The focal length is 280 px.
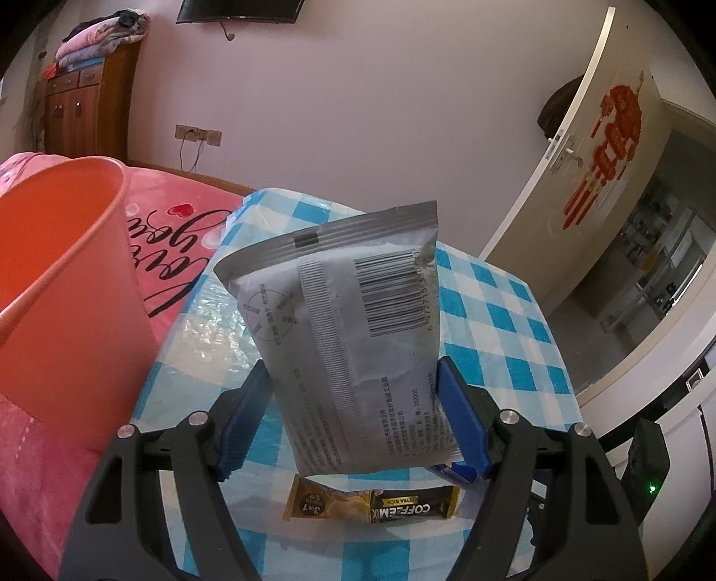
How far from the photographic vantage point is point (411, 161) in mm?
1297

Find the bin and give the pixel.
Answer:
(67, 250)

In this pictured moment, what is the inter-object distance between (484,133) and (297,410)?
1.512 meters

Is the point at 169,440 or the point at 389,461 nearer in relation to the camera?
the point at 169,440

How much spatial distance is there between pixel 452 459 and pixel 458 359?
22.0 centimetres

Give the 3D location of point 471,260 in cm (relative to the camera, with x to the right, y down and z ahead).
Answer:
(23.9, -6.4, 51.9)

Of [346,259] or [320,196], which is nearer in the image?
[346,259]

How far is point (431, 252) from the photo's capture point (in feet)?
0.357

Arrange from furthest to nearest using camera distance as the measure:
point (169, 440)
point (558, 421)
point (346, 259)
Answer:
point (558, 421), point (346, 259), point (169, 440)

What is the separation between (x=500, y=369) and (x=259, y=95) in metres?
1.525

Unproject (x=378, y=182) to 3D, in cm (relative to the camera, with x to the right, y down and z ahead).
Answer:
(13.3, -59.3, 139.8)

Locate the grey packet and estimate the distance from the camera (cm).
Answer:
(345,340), 10.7 cm

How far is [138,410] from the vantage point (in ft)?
0.498

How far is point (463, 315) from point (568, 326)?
2596 millimetres

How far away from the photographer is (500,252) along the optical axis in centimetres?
114.2

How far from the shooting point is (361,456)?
11.2 cm

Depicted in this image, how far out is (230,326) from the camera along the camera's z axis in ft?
0.790

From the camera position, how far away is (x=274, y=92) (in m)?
1.086

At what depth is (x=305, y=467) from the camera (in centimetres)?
11.5
